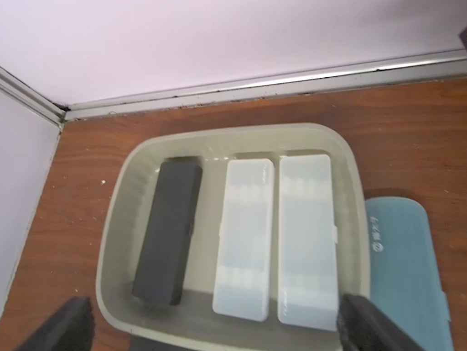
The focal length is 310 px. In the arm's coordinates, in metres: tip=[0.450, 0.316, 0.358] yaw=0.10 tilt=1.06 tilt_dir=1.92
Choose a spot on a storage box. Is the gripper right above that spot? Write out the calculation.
Storage box: at (229, 135)
Spot straight below the gripper: (311, 335)
Error right in the image: about -0.069 m
Error up in the image: about 0.231 m
Image right, in the arm's axes = (cos(yaw), sin(yaw)) = (cos(0.10), sin(0.10)) = (0.995, 0.100)
Image up, in the arm's axes = (-sin(yaw), cos(yaw)) = (-0.100, 0.995)
Move = error right * image right + error up * image up = -0.069 * (0.995, 0.100) + 0.231 * (-0.100, 0.995) = (-0.092, 0.223) m
Target = tip + move = (0.450, 0.316) + (-0.092, 0.223) = (0.358, 0.539) m
Distance to move = sqrt((-0.092)^2 + 0.223^2) = 0.241 m
Lined up (within 0.02 m)? 0.241 >= 0.02, so no
